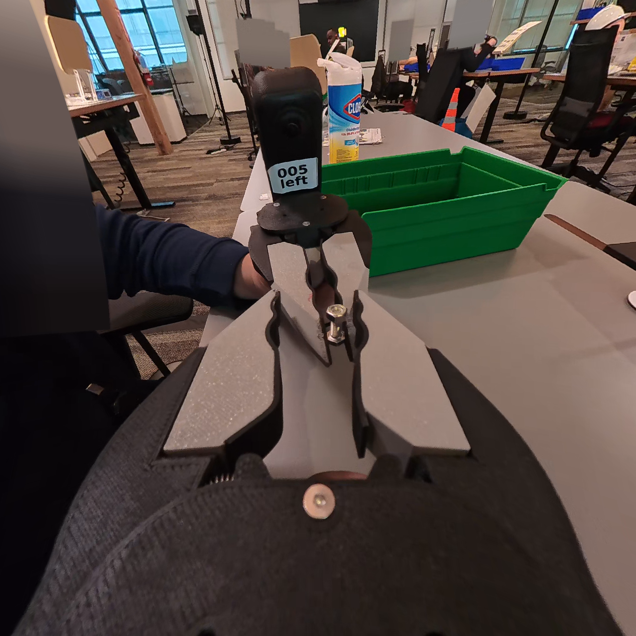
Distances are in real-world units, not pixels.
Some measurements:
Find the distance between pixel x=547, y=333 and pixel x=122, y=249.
53 cm
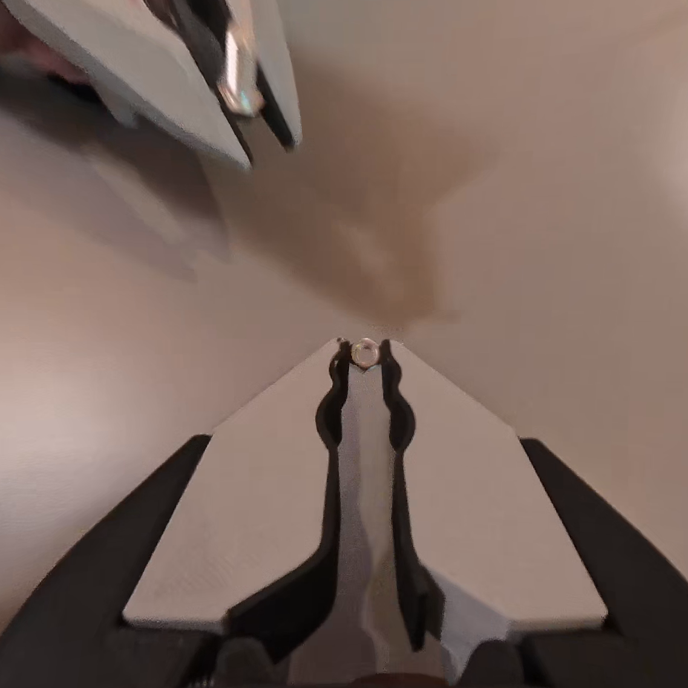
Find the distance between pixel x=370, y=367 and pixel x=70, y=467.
11 cm
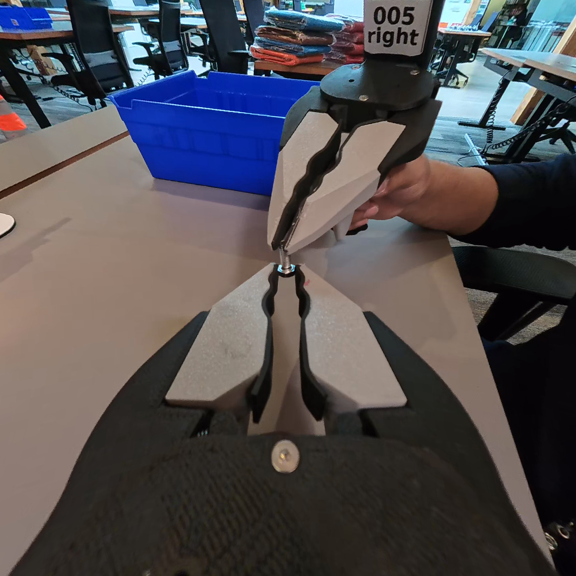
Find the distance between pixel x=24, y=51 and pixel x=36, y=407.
567 cm
